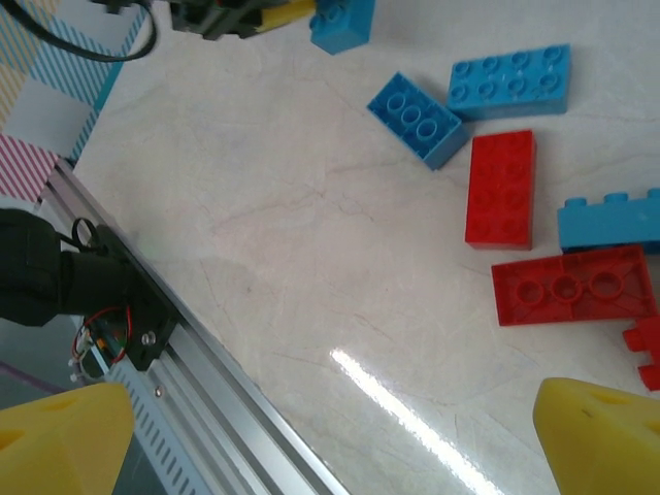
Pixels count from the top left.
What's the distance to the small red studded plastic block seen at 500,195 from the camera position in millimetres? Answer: 219 mm from the camera.
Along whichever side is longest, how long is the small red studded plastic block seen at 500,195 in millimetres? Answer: 65 mm or so.
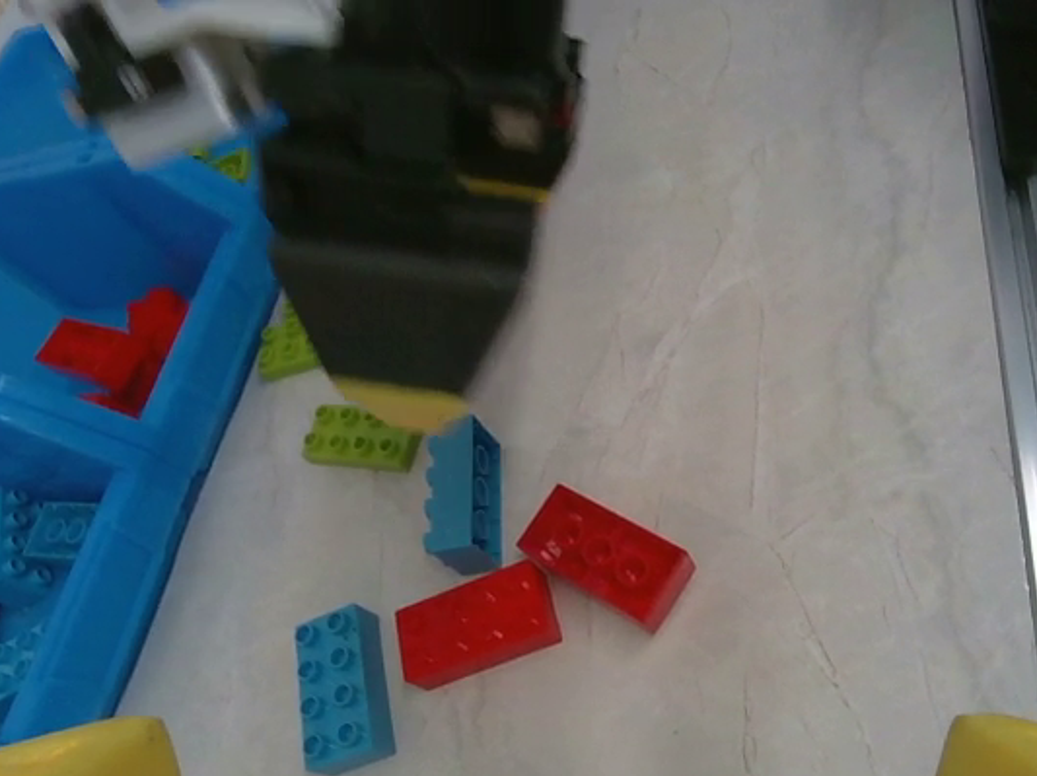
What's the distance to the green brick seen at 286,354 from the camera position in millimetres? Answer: 431 mm from the camera.
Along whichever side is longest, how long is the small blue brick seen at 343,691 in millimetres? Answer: 64 mm or so.
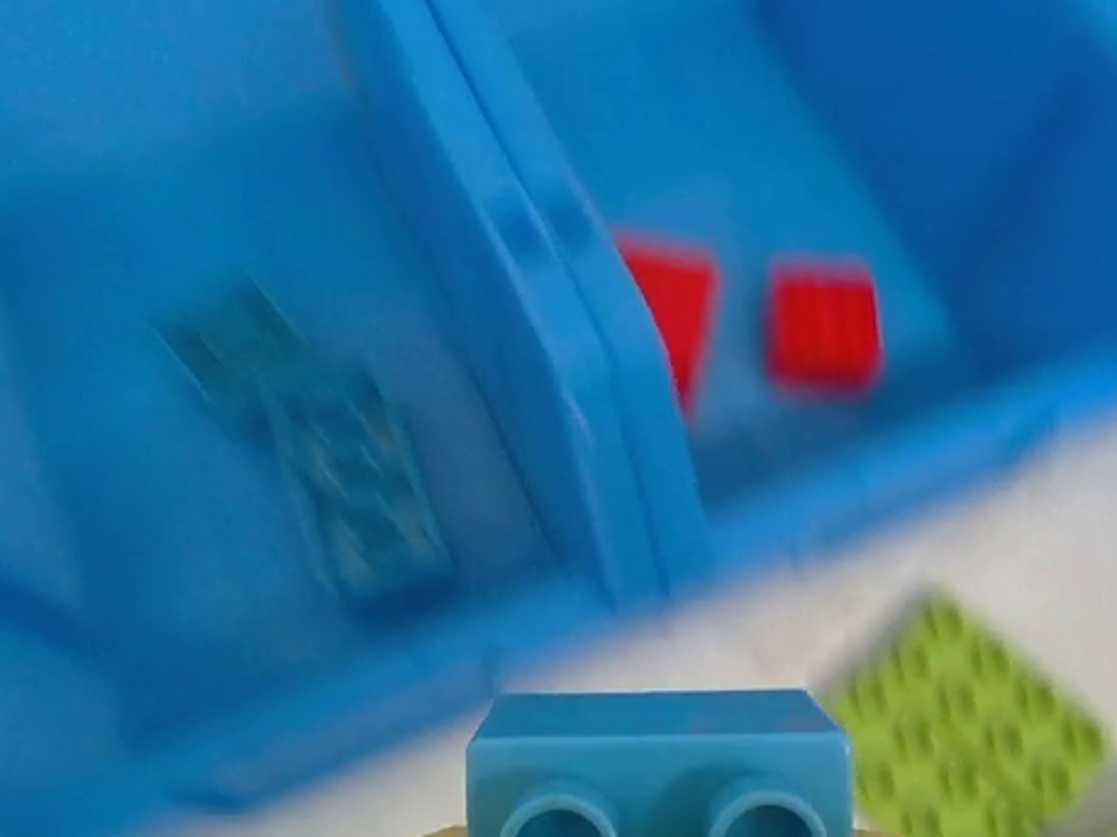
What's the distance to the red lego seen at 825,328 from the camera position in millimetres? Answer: 289 mm from the camera.
